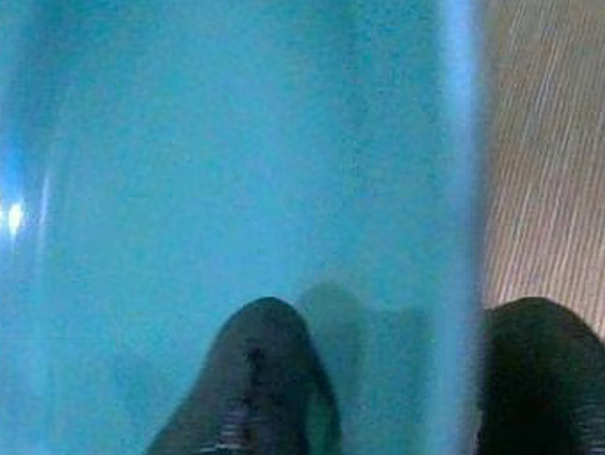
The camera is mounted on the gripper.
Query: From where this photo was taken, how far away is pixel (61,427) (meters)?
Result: Roughly 0.188 meters from the viewpoint.
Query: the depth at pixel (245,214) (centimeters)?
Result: I'd estimate 12.3 centimeters.
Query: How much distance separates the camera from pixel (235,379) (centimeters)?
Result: Depth: 7.4 centimeters.
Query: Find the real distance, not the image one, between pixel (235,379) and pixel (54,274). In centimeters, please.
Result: It's about 14.5 centimeters.
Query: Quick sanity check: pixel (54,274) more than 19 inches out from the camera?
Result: Nope
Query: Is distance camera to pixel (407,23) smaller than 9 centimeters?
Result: Yep
